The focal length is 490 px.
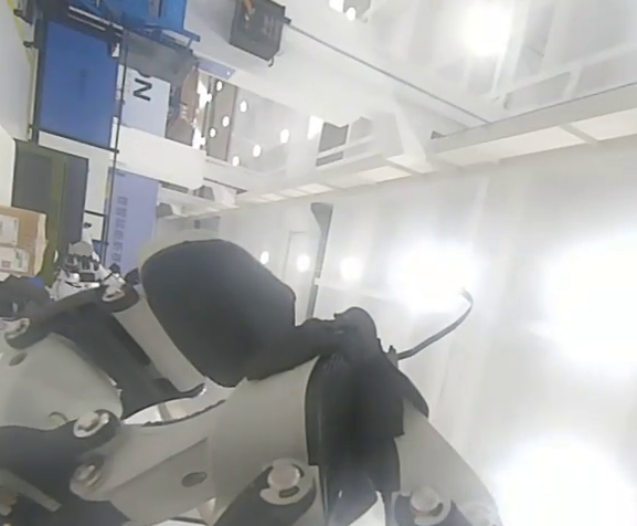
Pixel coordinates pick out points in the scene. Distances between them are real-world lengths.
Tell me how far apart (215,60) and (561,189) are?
3.929 meters

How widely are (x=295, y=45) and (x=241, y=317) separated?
6548mm

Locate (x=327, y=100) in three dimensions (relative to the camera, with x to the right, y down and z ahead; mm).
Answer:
(173, -1785, 6480)

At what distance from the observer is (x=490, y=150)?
202.90 inches

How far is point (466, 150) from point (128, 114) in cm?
403.2

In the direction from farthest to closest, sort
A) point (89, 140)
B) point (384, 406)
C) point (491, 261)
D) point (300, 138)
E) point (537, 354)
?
point (300, 138) > point (89, 140) > point (491, 261) > point (537, 354) > point (384, 406)

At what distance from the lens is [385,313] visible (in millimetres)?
5803

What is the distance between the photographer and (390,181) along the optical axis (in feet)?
21.315

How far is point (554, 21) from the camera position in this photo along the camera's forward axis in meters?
4.622

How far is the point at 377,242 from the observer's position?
6.364 meters

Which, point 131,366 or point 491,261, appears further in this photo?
point 491,261

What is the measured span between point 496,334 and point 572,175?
152.1 centimetres

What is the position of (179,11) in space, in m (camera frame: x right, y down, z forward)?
(-1.345, -2.393, 5.948)

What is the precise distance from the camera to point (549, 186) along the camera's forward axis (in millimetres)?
4523

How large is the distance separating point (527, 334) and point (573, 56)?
2323 mm

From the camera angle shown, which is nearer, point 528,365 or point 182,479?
point 182,479

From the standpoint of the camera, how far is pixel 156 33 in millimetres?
6197

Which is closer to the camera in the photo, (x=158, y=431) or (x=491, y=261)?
(x=158, y=431)

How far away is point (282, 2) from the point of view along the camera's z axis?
6.124 metres

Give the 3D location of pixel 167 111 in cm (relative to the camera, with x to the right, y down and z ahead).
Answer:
(-179.5, -170.2, 692.9)

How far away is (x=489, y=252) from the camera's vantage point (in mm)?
4938

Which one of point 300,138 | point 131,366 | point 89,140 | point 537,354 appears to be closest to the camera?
point 131,366

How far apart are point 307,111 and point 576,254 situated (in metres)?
3.712
